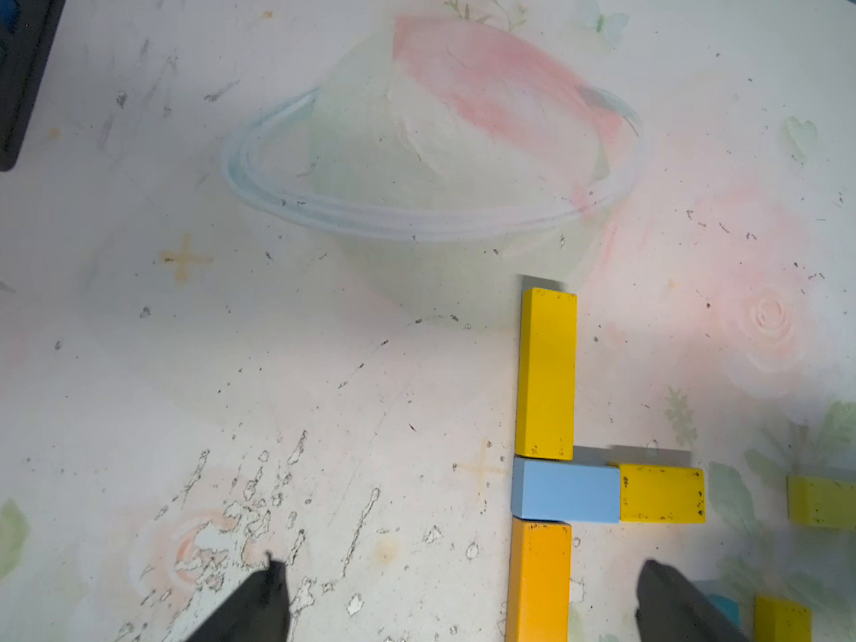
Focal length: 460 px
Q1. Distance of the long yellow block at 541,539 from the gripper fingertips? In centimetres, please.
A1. 16.3 centimetres

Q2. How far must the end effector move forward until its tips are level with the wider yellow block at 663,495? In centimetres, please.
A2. 13.0 centimetres

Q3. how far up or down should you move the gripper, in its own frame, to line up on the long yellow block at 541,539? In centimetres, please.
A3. down: 12.1 centimetres

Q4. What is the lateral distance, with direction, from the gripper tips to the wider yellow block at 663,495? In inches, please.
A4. right: 4.6 inches

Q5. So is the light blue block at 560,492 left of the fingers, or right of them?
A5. right

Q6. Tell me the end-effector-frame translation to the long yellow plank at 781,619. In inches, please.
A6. right: 7.6 inches; down: 7.5 inches; forward: 4.1 inches

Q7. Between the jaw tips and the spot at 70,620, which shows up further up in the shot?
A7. the jaw tips

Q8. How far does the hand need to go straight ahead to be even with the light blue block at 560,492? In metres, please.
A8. 0.117 metres

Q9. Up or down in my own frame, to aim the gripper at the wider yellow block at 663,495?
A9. down

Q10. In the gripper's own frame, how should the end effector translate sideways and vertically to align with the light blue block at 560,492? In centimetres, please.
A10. right: 5.2 centimetres; down: 10.5 centimetres

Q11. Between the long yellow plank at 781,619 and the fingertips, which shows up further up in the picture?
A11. the fingertips

